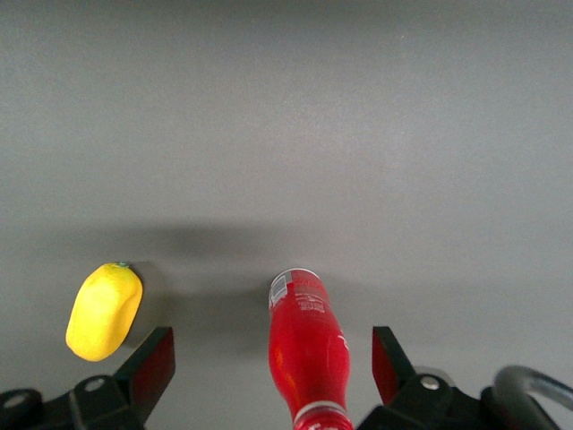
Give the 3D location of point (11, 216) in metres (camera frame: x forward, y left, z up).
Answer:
(0.287, 0.235, -0.001)

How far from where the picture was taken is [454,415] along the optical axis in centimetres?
9.0

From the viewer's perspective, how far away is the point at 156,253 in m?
0.30

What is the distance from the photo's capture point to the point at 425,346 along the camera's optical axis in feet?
1.10

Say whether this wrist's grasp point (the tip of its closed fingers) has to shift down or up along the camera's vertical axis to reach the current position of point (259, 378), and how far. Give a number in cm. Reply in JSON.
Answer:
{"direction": "down", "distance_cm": 10.1}

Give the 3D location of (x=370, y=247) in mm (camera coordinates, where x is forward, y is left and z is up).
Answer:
(316, -73, -30)

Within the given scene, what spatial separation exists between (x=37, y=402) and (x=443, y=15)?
0.36 meters

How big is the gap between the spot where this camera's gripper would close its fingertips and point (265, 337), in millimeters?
177

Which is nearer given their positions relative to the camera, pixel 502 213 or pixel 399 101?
pixel 399 101

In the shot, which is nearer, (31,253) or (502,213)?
(31,253)

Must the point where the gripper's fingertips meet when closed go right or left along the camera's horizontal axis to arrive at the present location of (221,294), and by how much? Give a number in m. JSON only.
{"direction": "left", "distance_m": 0.053}

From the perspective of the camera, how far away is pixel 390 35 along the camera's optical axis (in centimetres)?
29.1

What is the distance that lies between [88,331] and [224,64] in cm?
23.6

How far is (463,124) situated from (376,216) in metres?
0.11

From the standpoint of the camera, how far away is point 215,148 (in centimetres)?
29.3

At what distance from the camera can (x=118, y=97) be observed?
281 mm

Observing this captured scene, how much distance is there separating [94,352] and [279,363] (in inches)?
6.46

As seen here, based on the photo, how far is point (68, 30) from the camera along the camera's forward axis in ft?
0.89

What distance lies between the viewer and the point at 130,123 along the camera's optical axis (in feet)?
0.93

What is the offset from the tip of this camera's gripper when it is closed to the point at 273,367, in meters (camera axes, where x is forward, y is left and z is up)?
(0.047, 0.000, -0.036)

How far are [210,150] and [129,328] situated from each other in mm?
171

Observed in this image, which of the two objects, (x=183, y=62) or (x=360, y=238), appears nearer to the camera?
(x=183, y=62)

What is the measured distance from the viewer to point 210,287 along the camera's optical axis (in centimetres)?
30.9

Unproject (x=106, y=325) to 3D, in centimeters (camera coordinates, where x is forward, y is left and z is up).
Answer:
(26.4, 14.2, -8.5)

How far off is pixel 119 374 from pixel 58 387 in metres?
0.28
